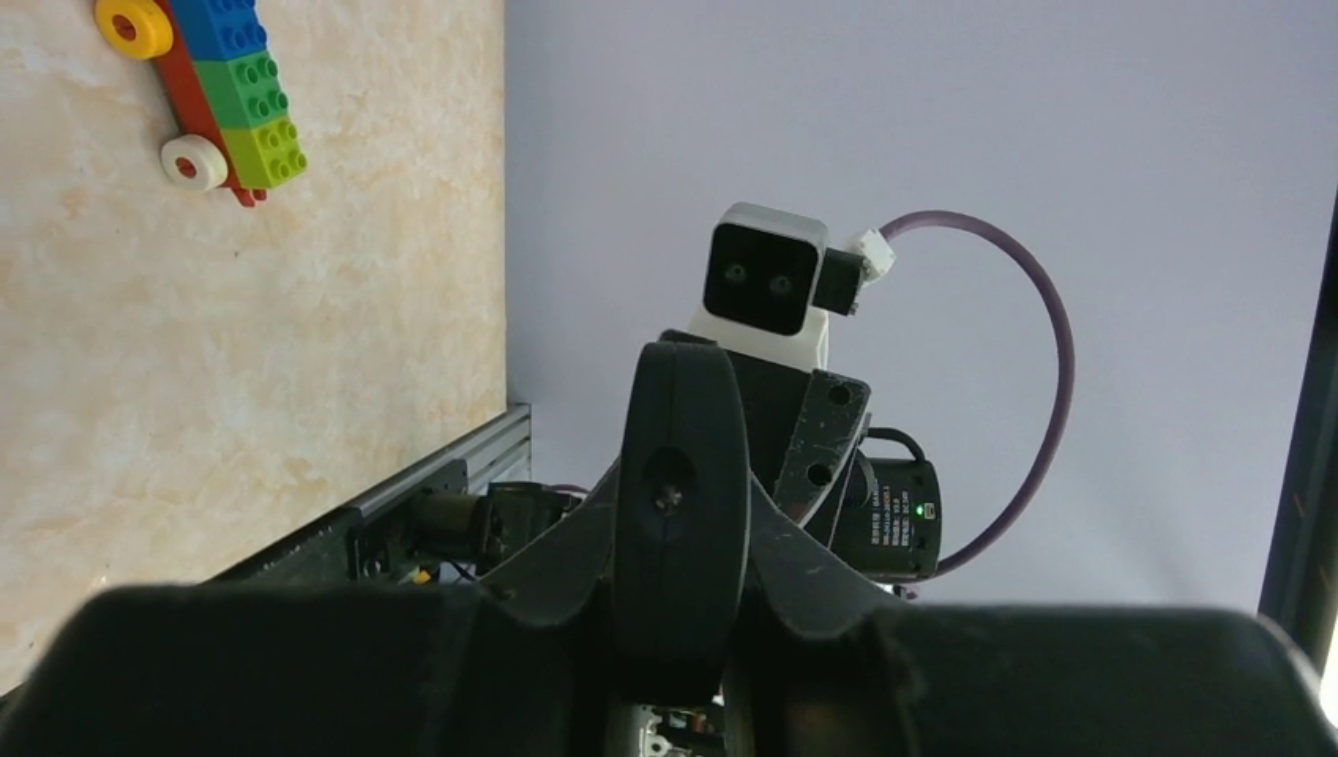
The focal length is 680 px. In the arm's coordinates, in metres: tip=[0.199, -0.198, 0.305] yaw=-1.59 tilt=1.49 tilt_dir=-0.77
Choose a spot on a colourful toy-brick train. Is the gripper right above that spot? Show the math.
Colourful toy-brick train: at (202, 38)
Where the gripper would land: left of the image
Offset right in the image ≈ 0.150 m
Offset up in the image ≈ 0.171 m
Image right, in the arm's axes = (cos(yaw), sin(yaw)) = (cos(-1.59), sin(-1.59)) = (-0.019, -1.000)
Image up, in the arm's axes = (-sin(yaw), cos(yaw)) = (1.000, -0.019)
Move = offset right × image right + offset up × image up = 0.150 × (-0.019, -1.000) + 0.171 × (1.000, -0.019) = (0.168, -0.153) m
Goal = tip + move = (0.199, -0.198) + (0.168, -0.153) = (0.367, -0.351) m
Length of the move = √(0.168² + (-0.153)²) = 0.227 m
Lined up (within 0.02 m)? 0.227 ≥ 0.02, so no
